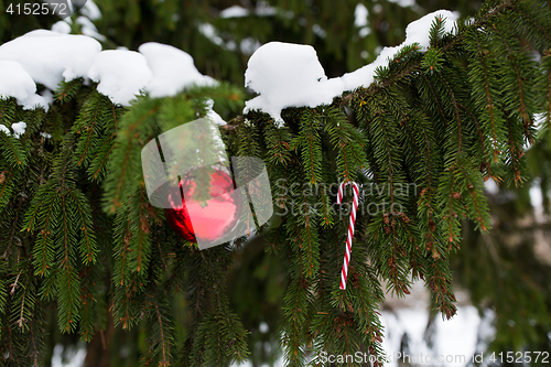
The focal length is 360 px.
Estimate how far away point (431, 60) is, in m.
0.378
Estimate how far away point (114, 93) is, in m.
0.443
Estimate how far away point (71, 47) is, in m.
0.483
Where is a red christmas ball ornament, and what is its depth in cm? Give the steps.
Location: (201, 212)
Edges: (169, 223), (238, 195)
Size in pixels = √((238 - 169)² + (223 - 195)²) = 74 px
Real size ≈ 8.1 cm
Distance from the camera = focal length · real size / size in pixels = 360 · 8.1 / 74 = 39.4 cm
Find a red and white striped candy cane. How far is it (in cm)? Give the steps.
Location: (349, 228)
Edges: (344, 289), (350, 182)
Size in pixels = √((350 - 344)² + (289 - 182)²) = 107 px
Real size ≈ 12.0 cm
Distance from the camera = focal length · real size / size in pixels = 360 · 12.0 / 107 = 40.4 cm
